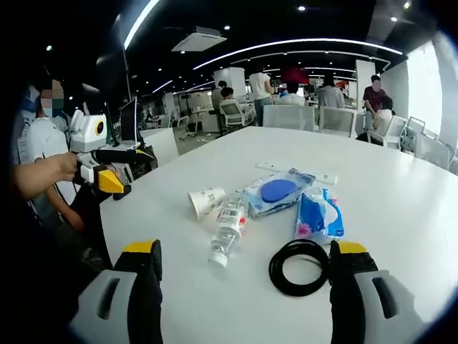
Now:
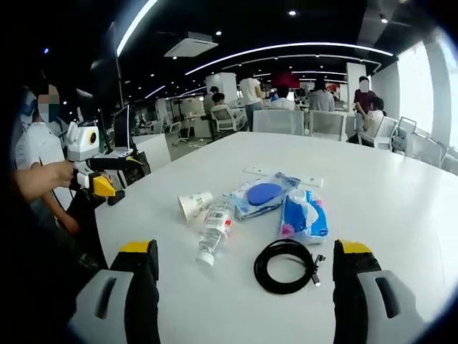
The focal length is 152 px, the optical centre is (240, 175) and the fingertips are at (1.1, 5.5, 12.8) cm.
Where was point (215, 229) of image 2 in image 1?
[229, 228]
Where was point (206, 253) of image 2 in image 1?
[219, 253]
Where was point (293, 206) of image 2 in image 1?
[310, 205]
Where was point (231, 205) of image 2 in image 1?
[245, 202]
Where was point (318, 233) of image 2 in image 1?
[335, 233]
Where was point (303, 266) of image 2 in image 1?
[319, 267]
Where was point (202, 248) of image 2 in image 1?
[214, 248]
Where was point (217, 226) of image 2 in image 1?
[231, 225]
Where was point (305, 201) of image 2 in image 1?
[322, 199]
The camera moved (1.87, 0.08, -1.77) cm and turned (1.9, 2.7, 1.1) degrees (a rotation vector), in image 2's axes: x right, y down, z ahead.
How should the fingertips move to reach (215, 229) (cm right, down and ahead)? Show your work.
Match in image 1: (229, 228)
Lens distortion: small
Corrected for the turn = (229, 228) rotated by (-1.9, -2.7, -1.1) degrees = (223, 234)
Parallax in x = 223 - 215 = 8 px, too small to triangulate
Depth ≈ 29.0 cm
Right of the camera ≈ -5.2 cm
Down from the camera ≈ 10.9 cm
From the fingertips = (right, down, depth) - fingertips = (-5.2, 10.9, 29.0) - (1.1, 5.5, 12.8) = (-6.3, 5.4, 16.2) cm
Would closing now pinch that exact spot? no
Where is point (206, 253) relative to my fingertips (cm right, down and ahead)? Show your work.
Match in image 1: (219, 253)
Lens distortion: too large to triangulate
Depth ≈ 25.7 cm
Right of the camera ≈ -6.7 cm
Down from the camera ≈ 14.9 cm
From the fingertips = (right, down, depth) - fingertips = (-6.7, 14.9, 25.7) - (1.1, 5.5, 12.8) = (-7.8, 9.4, 12.9) cm
Would closing now pinch that exact spot? no
